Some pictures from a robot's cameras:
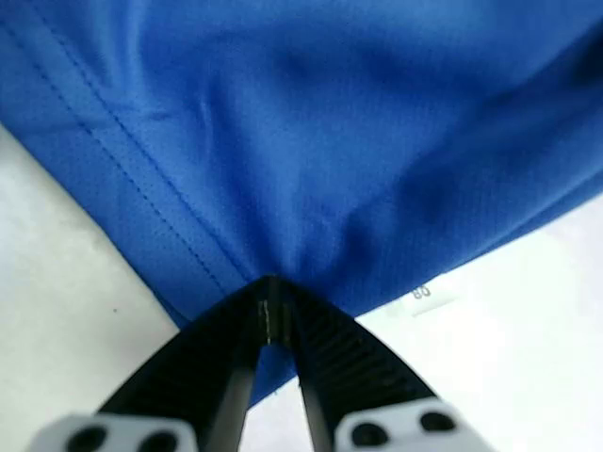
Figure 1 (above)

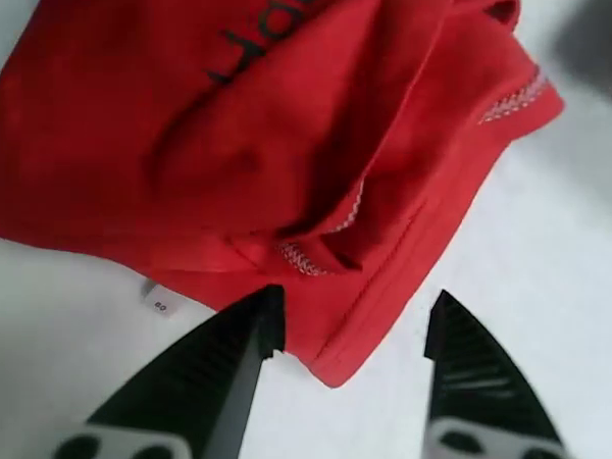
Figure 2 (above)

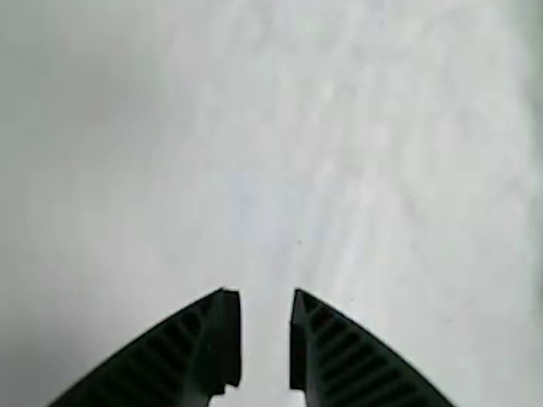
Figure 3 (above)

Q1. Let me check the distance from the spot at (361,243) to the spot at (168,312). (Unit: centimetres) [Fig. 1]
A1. 5.9

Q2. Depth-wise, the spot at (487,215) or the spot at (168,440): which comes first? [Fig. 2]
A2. spot at (168,440)

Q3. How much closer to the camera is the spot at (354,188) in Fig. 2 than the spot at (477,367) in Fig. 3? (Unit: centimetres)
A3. 4.7

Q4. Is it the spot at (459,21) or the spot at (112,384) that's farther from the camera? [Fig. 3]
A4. spot at (459,21)

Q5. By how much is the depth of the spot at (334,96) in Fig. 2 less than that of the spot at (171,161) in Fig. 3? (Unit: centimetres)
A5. 4.6

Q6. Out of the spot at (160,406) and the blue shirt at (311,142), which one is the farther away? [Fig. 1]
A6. blue shirt at (311,142)

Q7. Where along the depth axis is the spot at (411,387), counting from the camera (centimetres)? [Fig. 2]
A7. 19.6

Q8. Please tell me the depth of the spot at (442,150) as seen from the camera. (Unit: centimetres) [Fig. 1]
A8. 11.9

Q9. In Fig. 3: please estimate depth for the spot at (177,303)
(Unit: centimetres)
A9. 20.6

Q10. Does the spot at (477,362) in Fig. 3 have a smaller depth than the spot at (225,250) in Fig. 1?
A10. no

